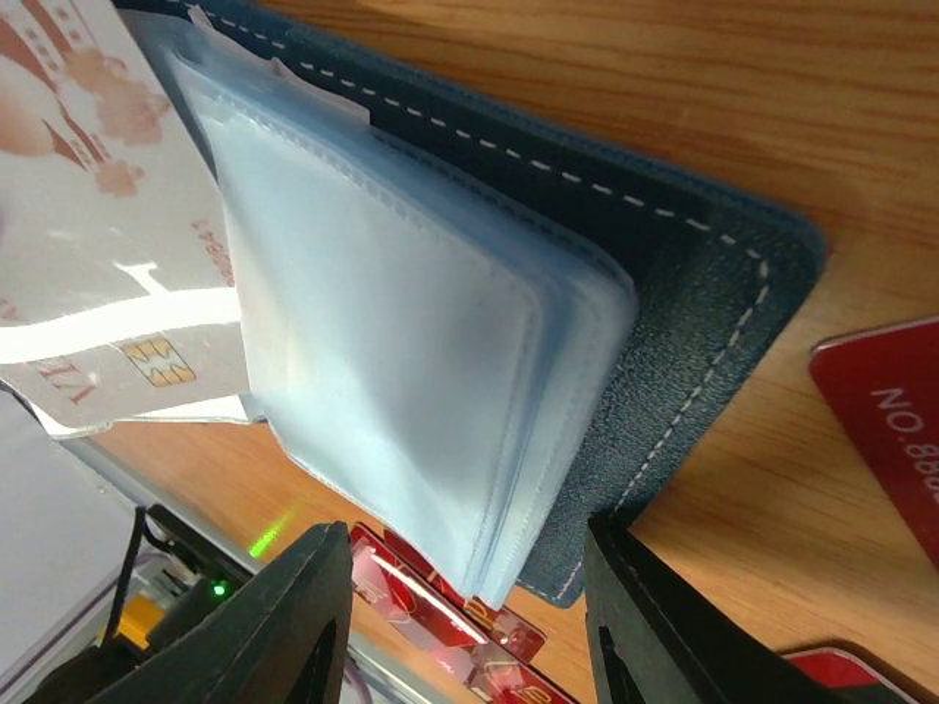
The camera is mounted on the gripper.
Query: How far are you from the red VIP card at column 503, row 627? Measure from the fingertips. A rough figure will do. Say it as you would aloud.
Result: Three inches
Query: For the wallet, what's the left/right correction for the gripper? A rough figure will do. Say it as you would aloud.
Result: One inch to the right
Query: Distance and direction, both horizontal and vertical, from the gripper's aim to the red credit card at column 875, row 377? A rough figure will do. Say it as you would aloud.
Result: Two inches to the right, then two inches up
Query: Is it an upward or downward move in the gripper's image to point at the wallet?
Result: Up
